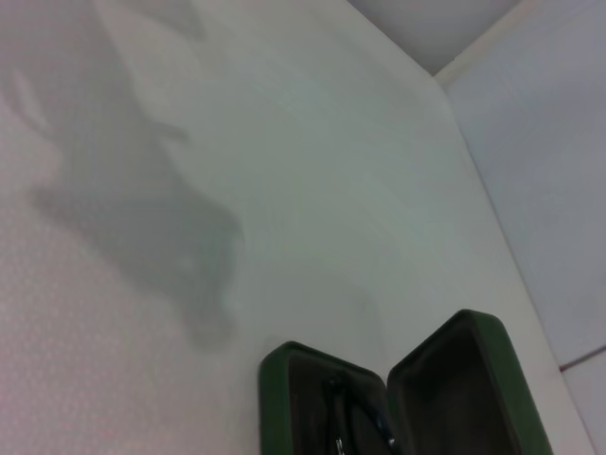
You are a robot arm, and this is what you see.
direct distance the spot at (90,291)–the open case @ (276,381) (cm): 7.5
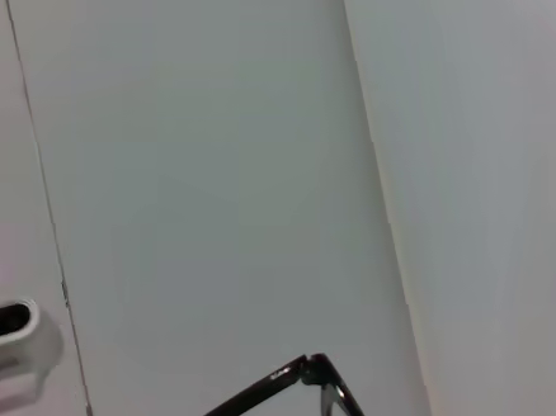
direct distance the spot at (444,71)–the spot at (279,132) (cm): 19.8
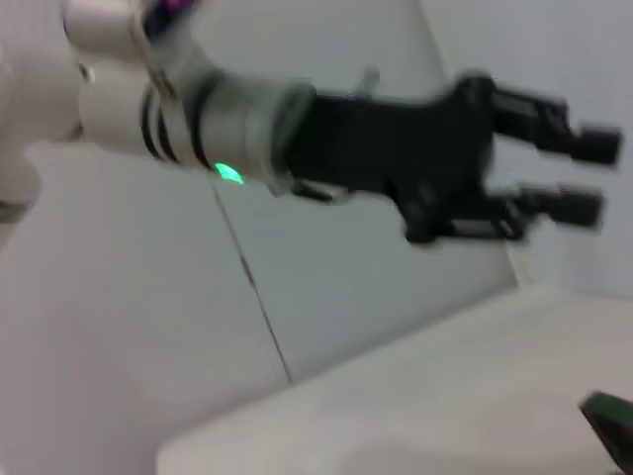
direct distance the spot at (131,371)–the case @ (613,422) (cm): 66.6
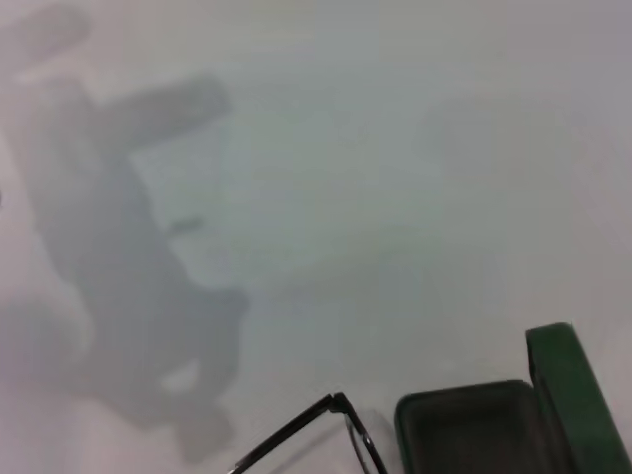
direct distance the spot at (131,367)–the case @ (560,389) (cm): 19.3
